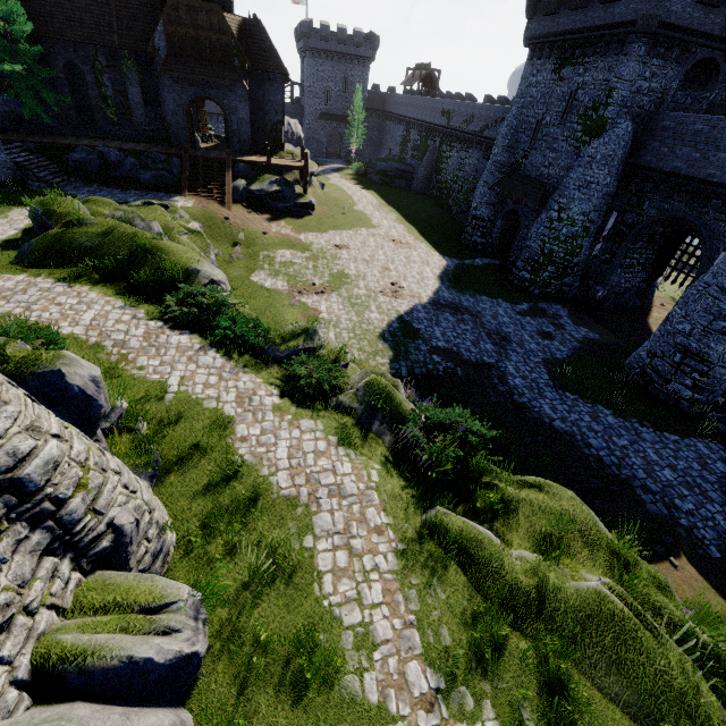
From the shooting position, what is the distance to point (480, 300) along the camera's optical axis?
23.5m

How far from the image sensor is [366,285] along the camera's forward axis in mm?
22297

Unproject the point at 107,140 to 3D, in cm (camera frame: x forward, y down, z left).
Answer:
(2816, -1729, 1984)

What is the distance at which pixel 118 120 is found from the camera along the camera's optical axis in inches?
1167

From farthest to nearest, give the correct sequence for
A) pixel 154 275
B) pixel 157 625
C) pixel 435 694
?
pixel 154 275
pixel 435 694
pixel 157 625

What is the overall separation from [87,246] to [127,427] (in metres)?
9.39

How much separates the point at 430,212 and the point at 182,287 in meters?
33.0

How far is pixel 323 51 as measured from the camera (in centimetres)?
5459

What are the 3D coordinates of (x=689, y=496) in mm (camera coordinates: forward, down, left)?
(12500, 4590, -11230)

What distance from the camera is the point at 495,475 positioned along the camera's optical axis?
9.59 m

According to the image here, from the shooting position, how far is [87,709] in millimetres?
3838

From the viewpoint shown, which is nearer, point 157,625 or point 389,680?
point 157,625

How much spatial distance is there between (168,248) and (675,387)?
2283cm

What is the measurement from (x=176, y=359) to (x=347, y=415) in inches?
212

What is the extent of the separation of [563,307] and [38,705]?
27447 millimetres

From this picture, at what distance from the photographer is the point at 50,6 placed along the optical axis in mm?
25719

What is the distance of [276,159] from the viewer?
103 feet

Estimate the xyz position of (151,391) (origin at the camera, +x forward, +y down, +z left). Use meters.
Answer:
(9.62, 0.77, 5.61)

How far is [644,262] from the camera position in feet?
79.7

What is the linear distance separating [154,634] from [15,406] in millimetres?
3347

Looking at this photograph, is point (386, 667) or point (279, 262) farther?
point (279, 262)

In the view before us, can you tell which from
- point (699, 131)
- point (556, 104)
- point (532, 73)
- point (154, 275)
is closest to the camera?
point (154, 275)

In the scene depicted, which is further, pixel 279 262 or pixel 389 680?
pixel 279 262
